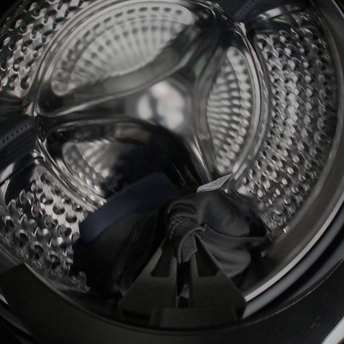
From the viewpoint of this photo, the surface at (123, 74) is 13.5 centimeters away.
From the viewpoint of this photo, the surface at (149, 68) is 13.5 centimeters away.
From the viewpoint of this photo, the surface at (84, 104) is 14.8 centimeters away.
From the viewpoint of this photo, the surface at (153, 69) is 13.6 centimeters away.
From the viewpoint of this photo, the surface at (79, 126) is 16.4 centimeters away.
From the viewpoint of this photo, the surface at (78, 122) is 15.9 centimeters away.
